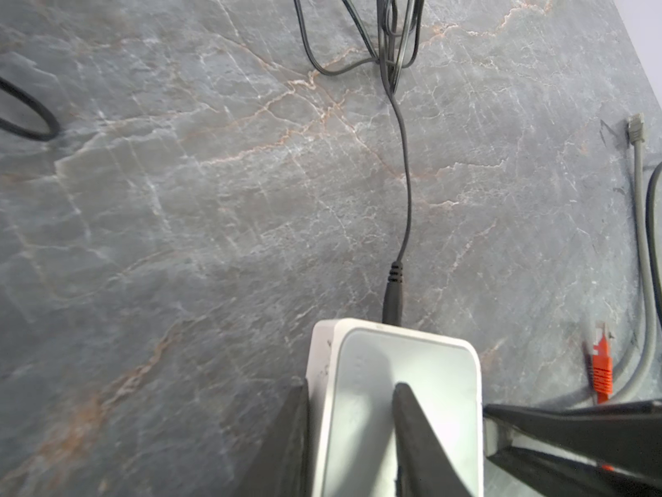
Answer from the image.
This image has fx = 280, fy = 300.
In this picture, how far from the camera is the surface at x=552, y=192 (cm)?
21.1 cm
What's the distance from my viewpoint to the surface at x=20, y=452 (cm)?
7.8 cm
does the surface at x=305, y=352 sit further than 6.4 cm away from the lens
Yes
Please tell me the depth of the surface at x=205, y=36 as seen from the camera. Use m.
0.124 m
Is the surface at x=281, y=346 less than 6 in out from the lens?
Yes
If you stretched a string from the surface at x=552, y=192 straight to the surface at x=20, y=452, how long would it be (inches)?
11.9 in
